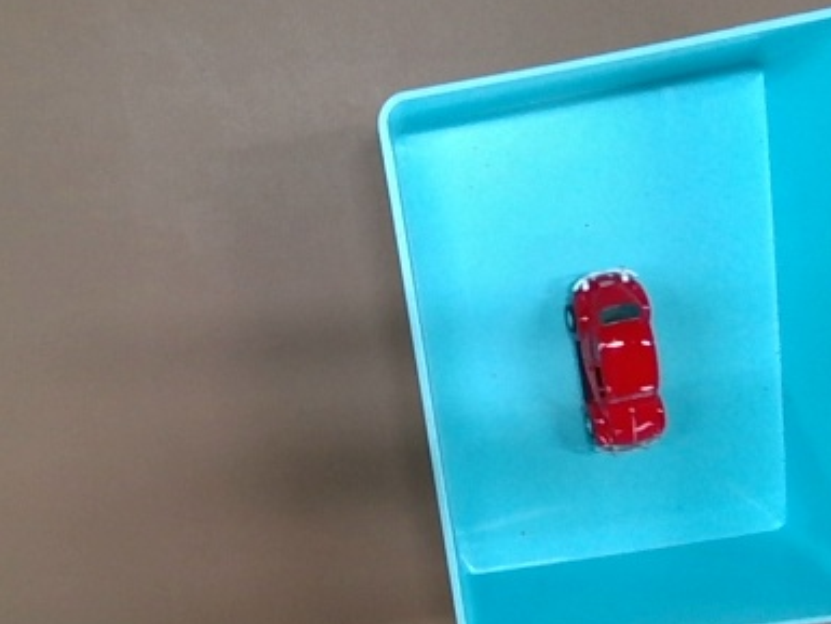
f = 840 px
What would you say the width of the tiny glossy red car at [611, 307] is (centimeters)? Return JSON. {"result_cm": 4.4}
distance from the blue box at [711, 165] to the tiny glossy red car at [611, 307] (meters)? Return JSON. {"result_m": 0.107}
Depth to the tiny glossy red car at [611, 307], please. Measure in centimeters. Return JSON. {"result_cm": 49.3}
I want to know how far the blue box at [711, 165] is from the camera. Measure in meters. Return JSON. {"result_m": 0.499}
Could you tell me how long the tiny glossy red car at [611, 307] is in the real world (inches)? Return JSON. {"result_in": 4.2}
